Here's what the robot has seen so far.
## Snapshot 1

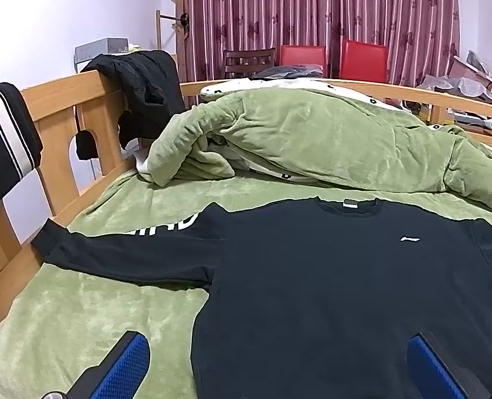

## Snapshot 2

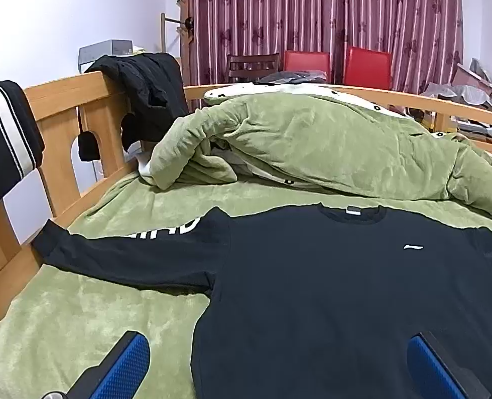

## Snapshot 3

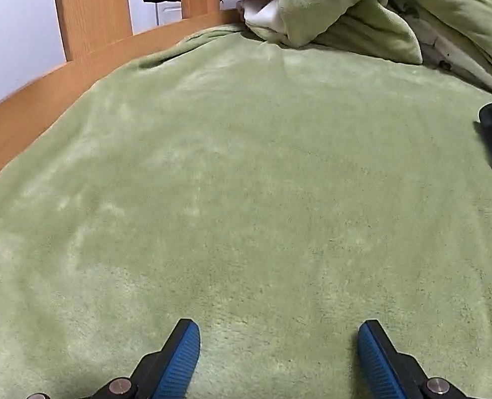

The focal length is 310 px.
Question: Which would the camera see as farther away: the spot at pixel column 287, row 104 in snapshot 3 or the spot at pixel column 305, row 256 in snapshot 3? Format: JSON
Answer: {"value": "spot at pixel column 287, row 104 in snapshot 3"}

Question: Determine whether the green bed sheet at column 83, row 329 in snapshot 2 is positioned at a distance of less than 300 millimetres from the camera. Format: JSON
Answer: {"value": false}

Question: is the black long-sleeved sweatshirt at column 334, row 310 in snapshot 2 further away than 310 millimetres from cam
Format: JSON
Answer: {"value": true}

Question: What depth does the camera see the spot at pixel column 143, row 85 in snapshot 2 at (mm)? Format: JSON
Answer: {"value_mm": 851}

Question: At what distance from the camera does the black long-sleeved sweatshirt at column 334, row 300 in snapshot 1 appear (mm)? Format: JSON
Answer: {"value_mm": 447}

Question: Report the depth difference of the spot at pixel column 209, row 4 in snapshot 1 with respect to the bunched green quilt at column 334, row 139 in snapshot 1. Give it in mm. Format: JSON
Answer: {"value_mm": 1367}

